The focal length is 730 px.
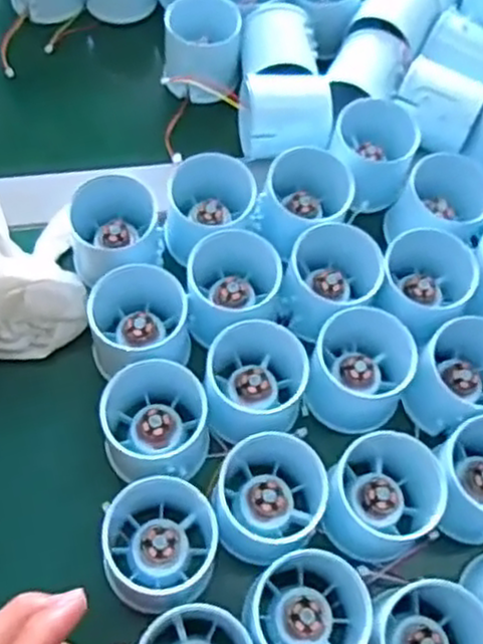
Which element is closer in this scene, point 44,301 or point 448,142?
point 44,301

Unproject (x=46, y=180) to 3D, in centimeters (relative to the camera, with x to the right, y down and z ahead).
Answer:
(-13.0, -9.4, 48.2)

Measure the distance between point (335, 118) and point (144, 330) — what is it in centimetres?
18.9

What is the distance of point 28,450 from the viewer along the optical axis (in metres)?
0.41

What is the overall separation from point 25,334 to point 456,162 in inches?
11.00

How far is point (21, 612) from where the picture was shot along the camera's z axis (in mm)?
294

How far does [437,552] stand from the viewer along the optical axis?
0.40 meters

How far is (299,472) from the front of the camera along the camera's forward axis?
39.5 cm

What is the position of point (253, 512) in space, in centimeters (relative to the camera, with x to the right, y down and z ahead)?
(0.6, 9.5, 37.2)

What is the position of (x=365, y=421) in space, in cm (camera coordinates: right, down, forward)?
(7.0, 5.6, 41.9)

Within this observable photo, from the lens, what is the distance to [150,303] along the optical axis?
429 millimetres

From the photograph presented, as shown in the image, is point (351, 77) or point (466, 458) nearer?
point (466, 458)

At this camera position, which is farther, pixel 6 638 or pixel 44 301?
pixel 44 301

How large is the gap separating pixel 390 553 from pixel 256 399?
0.10 metres

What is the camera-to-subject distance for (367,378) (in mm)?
401

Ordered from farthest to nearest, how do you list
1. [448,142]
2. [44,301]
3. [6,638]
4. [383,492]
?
[448,142] > [44,301] > [383,492] > [6,638]

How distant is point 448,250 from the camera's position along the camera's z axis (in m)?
0.44

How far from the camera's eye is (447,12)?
50.4 cm

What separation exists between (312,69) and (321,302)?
0.620ft

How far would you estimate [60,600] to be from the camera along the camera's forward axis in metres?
0.29

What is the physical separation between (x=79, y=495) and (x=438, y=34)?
0.38 meters

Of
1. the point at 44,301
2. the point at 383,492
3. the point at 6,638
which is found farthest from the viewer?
the point at 44,301

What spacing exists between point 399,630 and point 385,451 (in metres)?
0.09
